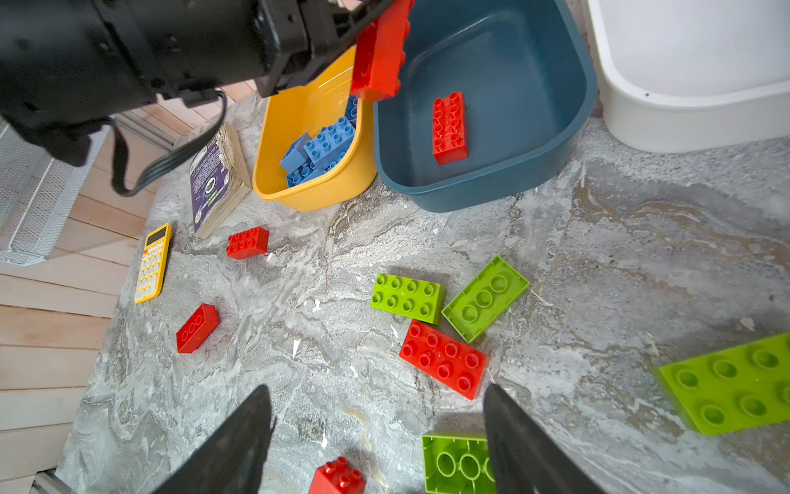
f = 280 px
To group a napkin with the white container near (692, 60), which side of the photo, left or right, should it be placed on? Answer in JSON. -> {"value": "right"}
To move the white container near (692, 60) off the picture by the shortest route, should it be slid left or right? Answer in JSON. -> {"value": "right"}
